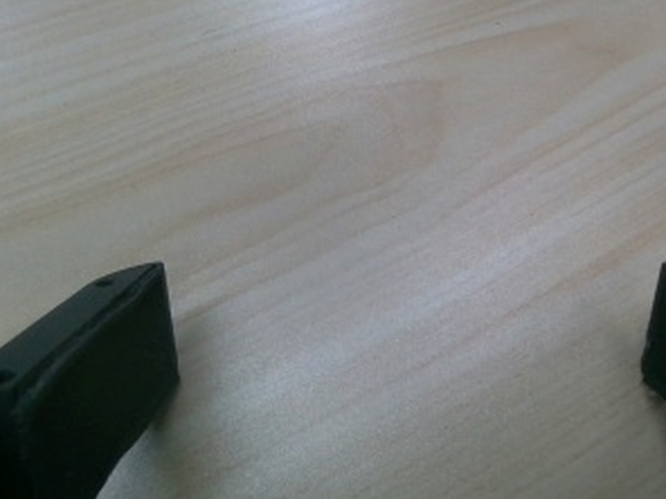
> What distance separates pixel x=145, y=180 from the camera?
It's roughly 13.1 centimeters from the lens.
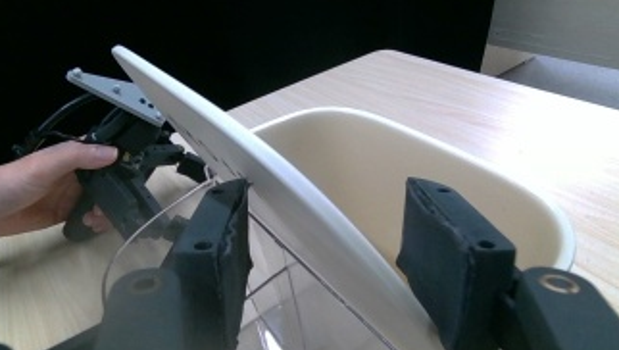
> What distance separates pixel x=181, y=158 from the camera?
It's roughly 41.1 centimeters from the lens.
